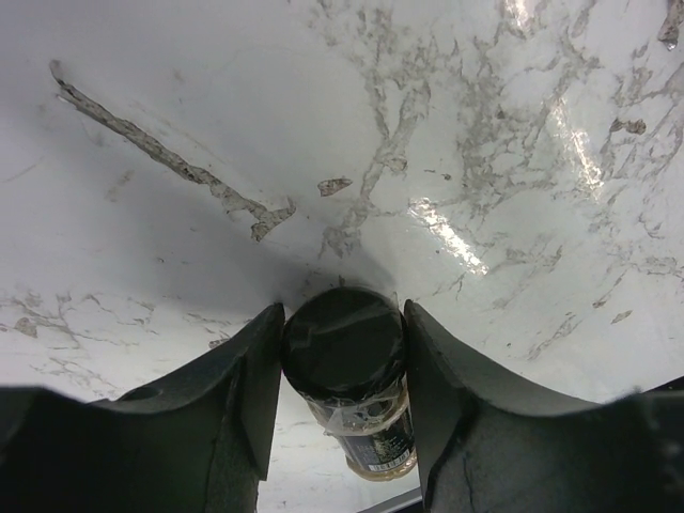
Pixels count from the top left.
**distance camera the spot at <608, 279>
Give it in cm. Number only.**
17.9

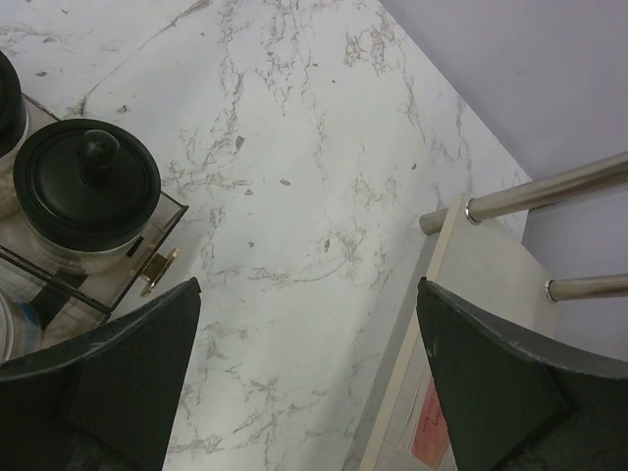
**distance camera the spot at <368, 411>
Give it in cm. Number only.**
36.7

